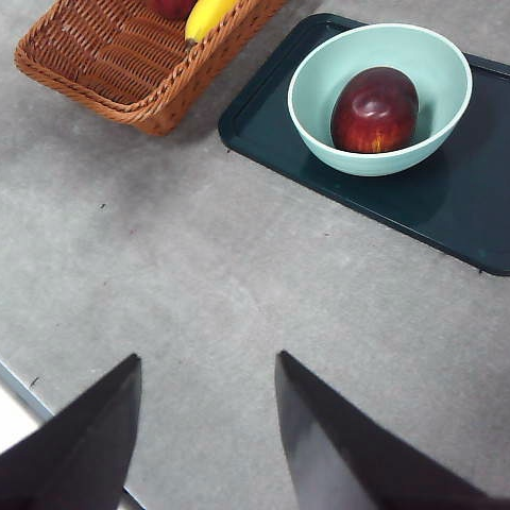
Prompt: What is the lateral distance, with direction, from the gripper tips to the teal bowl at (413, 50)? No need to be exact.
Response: 6 inches to the right.

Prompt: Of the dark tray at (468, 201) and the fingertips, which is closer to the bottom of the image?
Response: The fingertips.

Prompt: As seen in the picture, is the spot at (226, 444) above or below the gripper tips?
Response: Below.

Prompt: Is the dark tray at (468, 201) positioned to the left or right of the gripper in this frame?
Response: Right.

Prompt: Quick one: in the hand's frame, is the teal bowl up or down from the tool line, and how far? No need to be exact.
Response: 3 inches up.

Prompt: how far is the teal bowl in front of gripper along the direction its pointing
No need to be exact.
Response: 11 inches.

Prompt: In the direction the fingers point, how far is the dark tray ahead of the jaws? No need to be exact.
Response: 9 inches.

